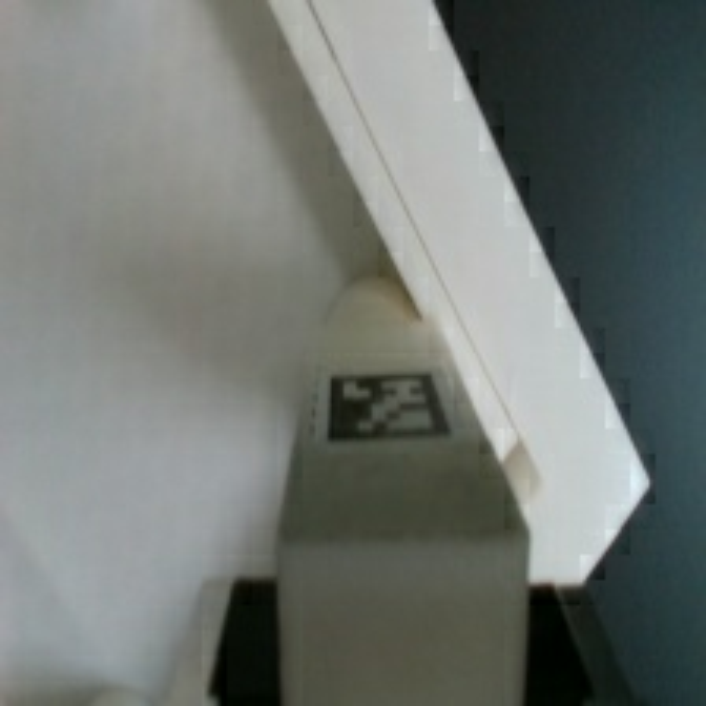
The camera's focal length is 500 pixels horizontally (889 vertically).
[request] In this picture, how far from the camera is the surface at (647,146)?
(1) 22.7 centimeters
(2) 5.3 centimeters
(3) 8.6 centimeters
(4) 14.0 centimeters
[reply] (4) 14.0 centimeters
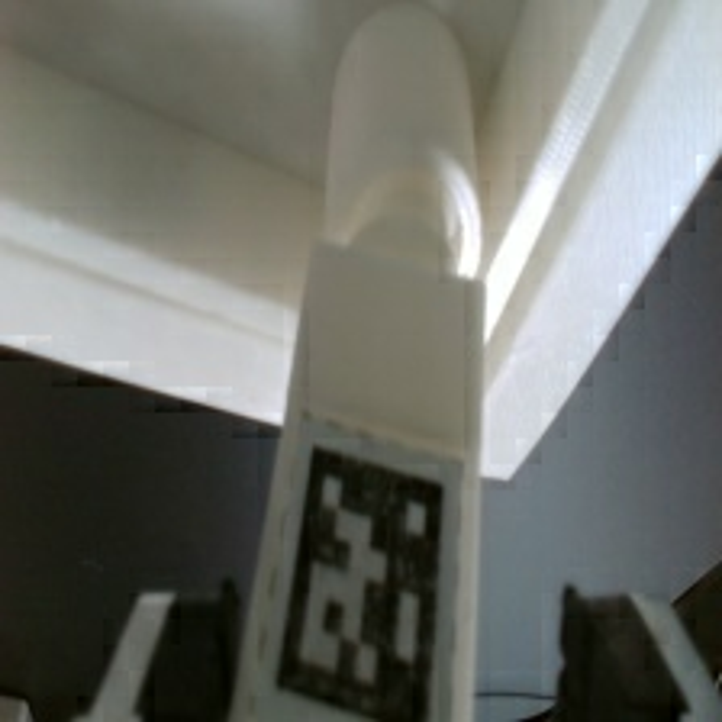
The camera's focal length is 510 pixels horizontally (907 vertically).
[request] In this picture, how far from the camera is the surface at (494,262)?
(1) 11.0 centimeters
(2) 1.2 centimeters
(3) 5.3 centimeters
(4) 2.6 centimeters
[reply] (1) 11.0 centimeters
